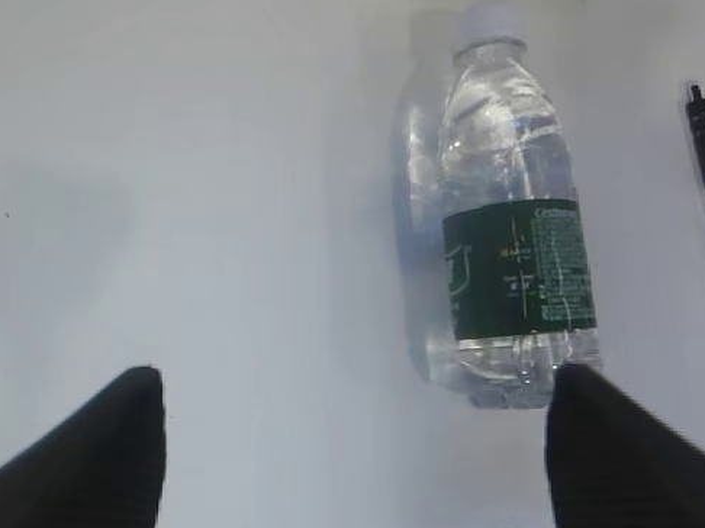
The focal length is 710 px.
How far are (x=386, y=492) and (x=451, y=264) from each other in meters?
0.106

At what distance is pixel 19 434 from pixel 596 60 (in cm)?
32.7

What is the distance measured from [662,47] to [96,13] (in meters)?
0.286

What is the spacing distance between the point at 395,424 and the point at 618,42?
225 mm

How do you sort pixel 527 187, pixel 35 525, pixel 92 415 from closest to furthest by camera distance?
1. pixel 35 525
2. pixel 92 415
3. pixel 527 187

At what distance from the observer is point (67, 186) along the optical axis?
0.327 metres

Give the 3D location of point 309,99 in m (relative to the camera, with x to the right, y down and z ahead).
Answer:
(-0.021, -0.081, 0.346)

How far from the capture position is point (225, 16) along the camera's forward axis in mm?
347

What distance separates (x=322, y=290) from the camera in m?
0.334

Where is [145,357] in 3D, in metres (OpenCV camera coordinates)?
(-0.092, 0.042, 0.321)

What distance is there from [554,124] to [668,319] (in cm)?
11.7

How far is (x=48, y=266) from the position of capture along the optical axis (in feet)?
1.056

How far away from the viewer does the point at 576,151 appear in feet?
1.171

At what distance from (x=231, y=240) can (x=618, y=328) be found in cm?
18.9

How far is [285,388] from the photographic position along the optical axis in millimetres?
326

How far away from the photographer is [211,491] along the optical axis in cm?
31.6

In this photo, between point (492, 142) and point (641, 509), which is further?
point (492, 142)

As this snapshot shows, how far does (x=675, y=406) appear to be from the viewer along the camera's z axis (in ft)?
1.130

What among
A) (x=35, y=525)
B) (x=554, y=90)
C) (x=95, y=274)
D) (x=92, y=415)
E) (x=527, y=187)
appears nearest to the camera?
(x=35, y=525)

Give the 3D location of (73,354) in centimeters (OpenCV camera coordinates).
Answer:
(-12.3, 4.0, 31.8)

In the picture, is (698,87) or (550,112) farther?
(698,87)

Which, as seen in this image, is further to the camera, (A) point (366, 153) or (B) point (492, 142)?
(A) point (366, 153)

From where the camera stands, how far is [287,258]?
0.334 metres
